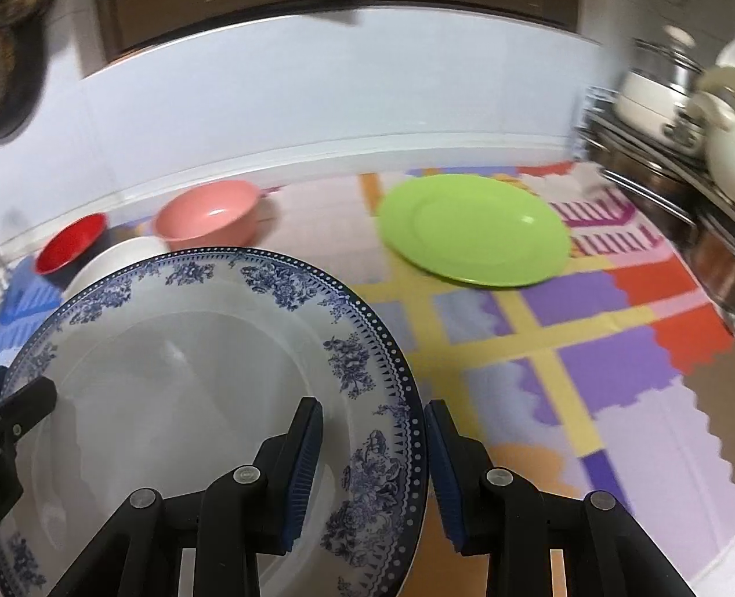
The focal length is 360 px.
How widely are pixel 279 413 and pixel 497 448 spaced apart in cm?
15.6

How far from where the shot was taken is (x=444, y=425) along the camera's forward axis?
0.101 meters

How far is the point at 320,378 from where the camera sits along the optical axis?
0.445 feet

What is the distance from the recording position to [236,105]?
38.9 centimetres

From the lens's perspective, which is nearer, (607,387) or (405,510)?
(405,510)

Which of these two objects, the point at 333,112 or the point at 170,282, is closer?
the point at 170,282

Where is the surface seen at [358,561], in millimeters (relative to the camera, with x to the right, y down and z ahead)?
(-3, 77, 84)

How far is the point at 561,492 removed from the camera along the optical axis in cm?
18.6

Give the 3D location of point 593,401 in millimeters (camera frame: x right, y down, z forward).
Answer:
(178, 79, 232)

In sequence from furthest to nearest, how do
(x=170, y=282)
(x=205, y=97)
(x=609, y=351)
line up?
(x=205, y=97) → (x=609, y=351) → (x=170, y=282)

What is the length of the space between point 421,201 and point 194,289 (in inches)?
12.39

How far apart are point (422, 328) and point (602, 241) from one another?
28.5 centimetres

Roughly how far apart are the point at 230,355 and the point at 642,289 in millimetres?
411

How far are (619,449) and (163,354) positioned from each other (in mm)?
305

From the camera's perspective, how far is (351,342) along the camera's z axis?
0.141m

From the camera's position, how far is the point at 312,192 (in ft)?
1.479

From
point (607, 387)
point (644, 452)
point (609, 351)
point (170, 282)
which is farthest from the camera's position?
point (609, 351)

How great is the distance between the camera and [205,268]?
0.177 m

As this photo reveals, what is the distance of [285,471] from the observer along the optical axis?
0.259 feet

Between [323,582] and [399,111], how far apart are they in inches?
19.59

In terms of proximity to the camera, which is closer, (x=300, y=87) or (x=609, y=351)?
(x=609, y=351)

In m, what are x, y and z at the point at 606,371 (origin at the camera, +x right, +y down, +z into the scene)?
(0.202, 0.060, 0.250)

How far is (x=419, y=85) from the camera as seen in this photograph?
0.417m
